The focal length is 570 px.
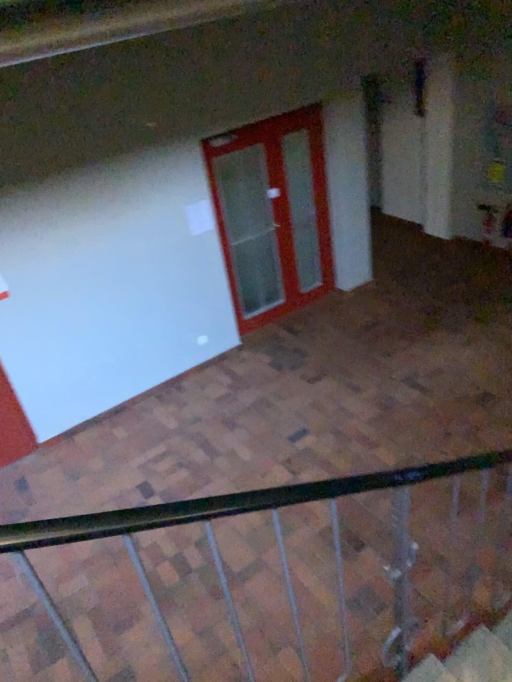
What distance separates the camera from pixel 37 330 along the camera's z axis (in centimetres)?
470

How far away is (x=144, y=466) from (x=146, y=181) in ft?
7.83

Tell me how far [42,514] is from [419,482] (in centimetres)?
289

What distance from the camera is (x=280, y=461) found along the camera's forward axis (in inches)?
181

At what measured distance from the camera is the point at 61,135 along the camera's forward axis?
4223 millimetres

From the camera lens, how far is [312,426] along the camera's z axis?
4898 mm

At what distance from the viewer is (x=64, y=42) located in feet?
7.87

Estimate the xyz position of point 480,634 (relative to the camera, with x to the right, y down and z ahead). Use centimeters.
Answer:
(88, 117, 222)

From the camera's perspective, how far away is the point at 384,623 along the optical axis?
10.7 feet

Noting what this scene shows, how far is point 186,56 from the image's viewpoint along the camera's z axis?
4.50 m

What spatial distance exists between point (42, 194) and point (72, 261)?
1.90 feet

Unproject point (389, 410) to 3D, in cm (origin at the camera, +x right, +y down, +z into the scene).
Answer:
(117, 67, 493)

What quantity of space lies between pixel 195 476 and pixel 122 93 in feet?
9.99

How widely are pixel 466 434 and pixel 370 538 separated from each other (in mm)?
1291

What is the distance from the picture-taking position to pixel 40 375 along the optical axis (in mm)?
4887

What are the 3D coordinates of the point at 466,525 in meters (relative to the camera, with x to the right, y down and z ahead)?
(1.43, 1.29, 3.83)

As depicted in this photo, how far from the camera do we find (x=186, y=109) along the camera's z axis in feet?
15.4

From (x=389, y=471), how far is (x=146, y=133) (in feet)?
10.7
